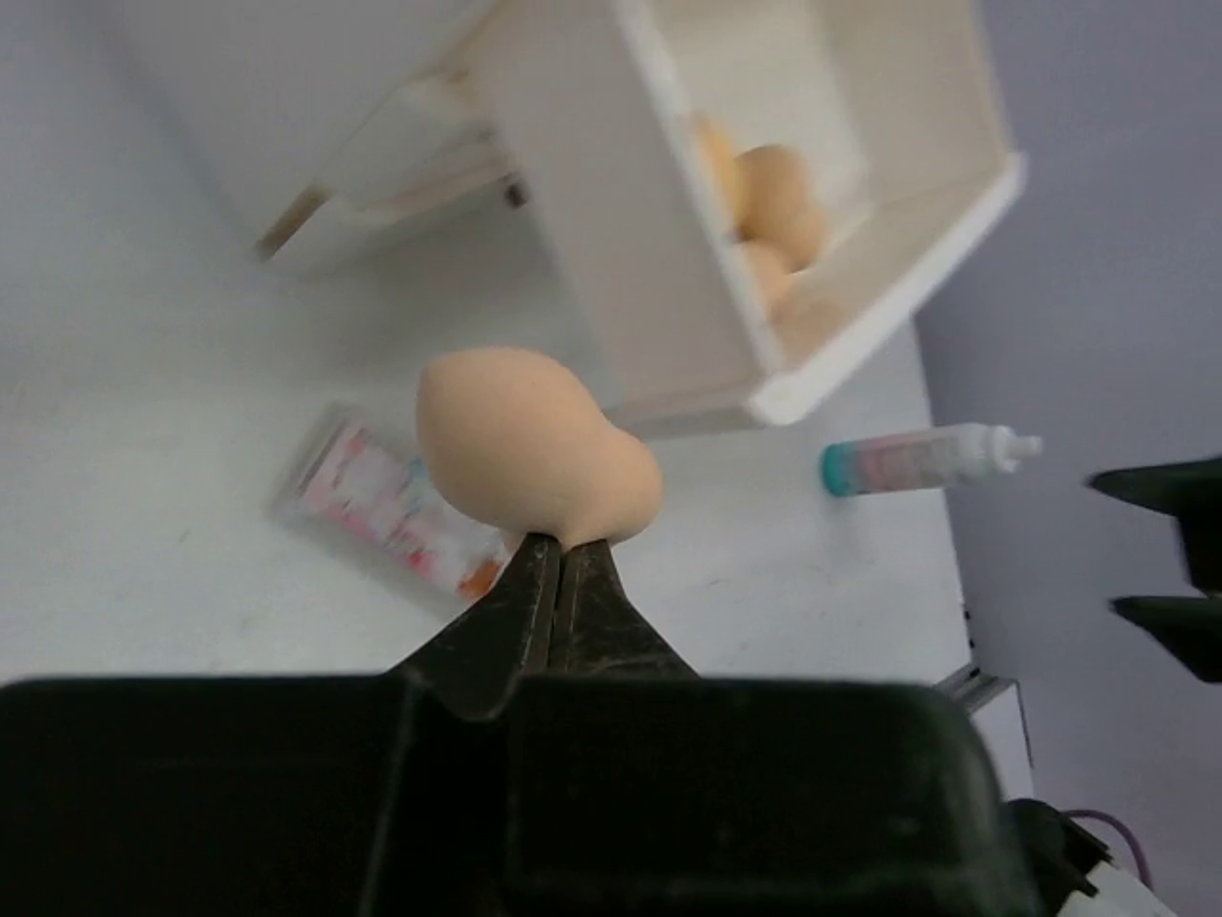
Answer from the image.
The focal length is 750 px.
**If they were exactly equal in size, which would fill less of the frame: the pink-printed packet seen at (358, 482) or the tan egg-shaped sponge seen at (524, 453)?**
the pink-printed packet

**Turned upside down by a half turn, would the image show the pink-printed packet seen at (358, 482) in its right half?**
yes

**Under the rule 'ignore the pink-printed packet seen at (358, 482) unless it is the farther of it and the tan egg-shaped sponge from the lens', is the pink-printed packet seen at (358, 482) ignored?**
no

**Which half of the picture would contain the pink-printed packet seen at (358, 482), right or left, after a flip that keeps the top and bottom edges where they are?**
right

